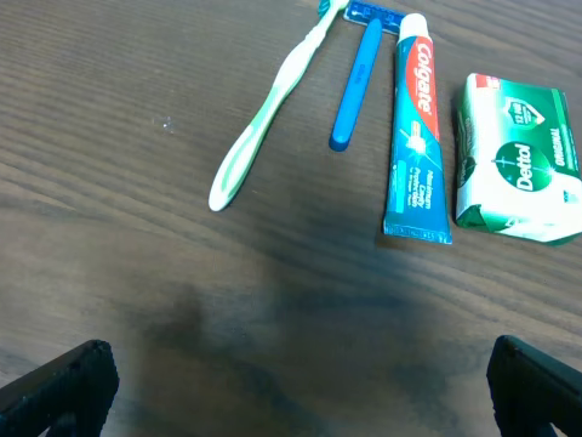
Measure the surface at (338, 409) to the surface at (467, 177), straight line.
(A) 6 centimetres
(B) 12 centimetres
B
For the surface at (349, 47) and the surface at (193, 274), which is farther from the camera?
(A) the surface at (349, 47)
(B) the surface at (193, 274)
A
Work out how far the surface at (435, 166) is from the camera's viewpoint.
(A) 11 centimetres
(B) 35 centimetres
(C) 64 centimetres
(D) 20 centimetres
D
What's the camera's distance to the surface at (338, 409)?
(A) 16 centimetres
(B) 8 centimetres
A
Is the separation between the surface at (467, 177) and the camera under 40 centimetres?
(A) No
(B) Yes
B
